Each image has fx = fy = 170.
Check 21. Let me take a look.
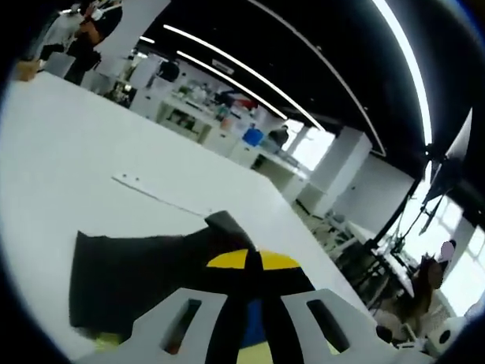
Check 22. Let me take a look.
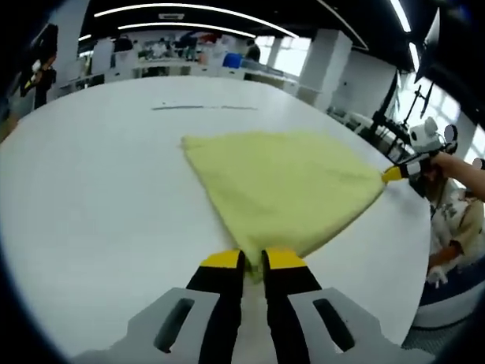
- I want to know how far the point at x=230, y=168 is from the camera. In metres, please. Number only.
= 0.20
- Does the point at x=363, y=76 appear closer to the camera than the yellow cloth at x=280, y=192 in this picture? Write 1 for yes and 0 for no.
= 0
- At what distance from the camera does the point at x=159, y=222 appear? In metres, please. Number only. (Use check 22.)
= 0.13
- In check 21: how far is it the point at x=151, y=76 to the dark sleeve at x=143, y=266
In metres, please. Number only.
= 2.31
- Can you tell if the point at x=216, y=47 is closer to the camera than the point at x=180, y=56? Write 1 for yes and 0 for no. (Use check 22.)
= 1
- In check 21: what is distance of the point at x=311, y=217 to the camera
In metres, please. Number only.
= 3.73
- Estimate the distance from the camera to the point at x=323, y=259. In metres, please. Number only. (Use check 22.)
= 0.13
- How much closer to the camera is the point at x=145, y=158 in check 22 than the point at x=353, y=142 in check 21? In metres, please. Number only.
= 3.37
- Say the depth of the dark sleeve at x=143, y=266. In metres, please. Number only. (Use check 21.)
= 0.18
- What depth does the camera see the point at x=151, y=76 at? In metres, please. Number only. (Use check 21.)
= 1.62
